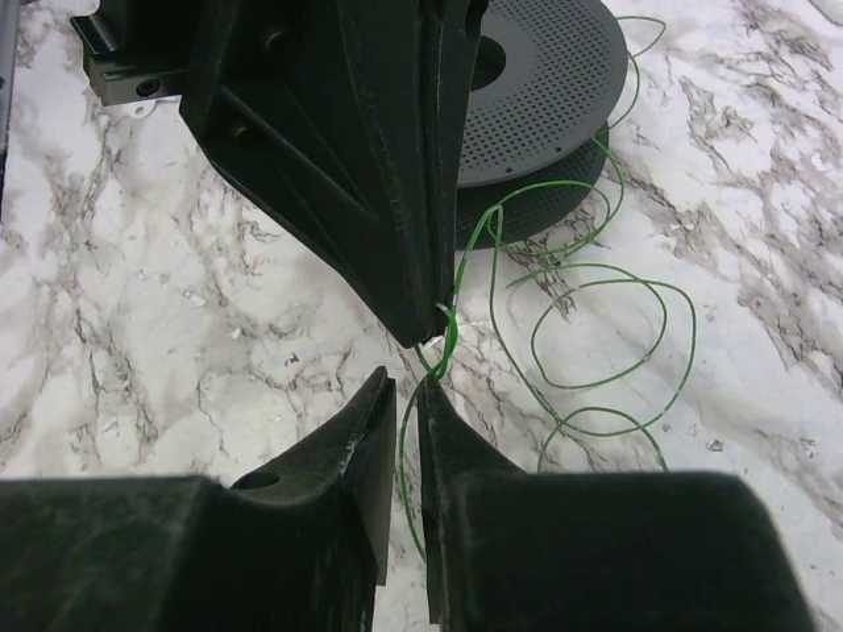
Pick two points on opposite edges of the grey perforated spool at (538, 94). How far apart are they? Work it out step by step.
Physical span ~ 7.8 cm
Endpoints: (483, 86), (614, 105)
Span in pixels = sqrt((614 - 483)**2 + (105 - 86)**2) = 132 px
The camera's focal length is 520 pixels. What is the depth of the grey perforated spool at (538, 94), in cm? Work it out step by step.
Distance from the camera = focal length * physical span / span in pixels = 520 * 7.8 / 132 = 30.7 cm
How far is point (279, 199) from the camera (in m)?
0.138
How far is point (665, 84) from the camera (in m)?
0.382
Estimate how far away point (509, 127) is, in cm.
29.4
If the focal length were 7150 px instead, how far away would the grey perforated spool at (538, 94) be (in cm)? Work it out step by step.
Distance from the camera = focal length * physical span / span in pixels = 7150 * 7.8 / 132 = 422.5 cm
